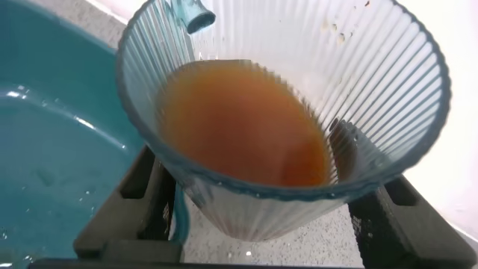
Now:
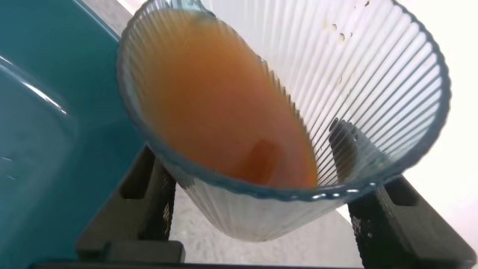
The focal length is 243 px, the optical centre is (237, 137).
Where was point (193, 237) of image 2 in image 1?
[259, 258]
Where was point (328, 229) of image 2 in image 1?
hidden
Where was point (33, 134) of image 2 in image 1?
[104, 170]
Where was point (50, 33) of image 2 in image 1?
[105, 86]
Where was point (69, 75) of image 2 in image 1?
[125, 116]
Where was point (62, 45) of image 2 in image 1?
[115, 92]
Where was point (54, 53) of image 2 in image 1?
[112, 101]
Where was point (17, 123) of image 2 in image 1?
[92, 163]
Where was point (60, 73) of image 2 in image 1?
[118, 116]
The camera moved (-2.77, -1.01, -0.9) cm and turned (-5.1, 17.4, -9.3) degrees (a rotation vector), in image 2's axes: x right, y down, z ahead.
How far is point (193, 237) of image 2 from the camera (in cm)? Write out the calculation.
Same point in image 1: (259, 258)
Lens distortion: small
Corrected for the turn = (259, 258) rotated by (5.1, -17.4, 9.3) degrees = (167, 231)
Parallax in x = 167 - 193 = -26 px
Pixels from centre = 167 - 237 = -70 px
Depth = (focal length * move right - pixels from centre * move ahead) / parallax = (243 * (-2.77) - (-70) * (-0.9)) / (-26) = (-673.11 - 63) / (-26) = -736.11 / (-26) = 28.3 cm
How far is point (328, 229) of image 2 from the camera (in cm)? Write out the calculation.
Same point in image 1: hidden, so can't triangulate
Depth by eye ≈ 56.0 cm
